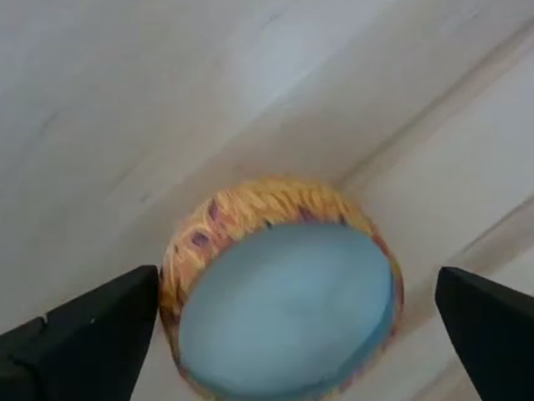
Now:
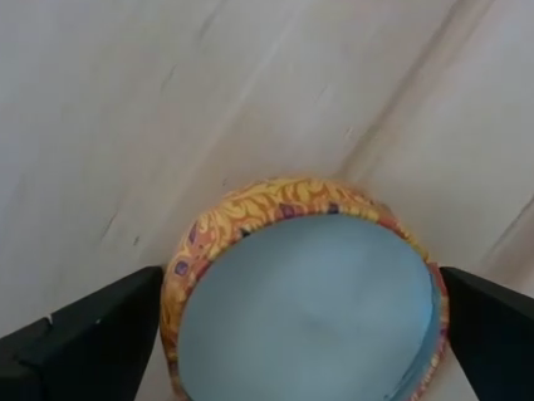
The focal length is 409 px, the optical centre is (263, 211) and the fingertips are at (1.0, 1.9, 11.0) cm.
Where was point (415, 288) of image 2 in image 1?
[375, 292]
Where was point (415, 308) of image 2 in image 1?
[370, 307]
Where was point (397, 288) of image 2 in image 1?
[362, 289]
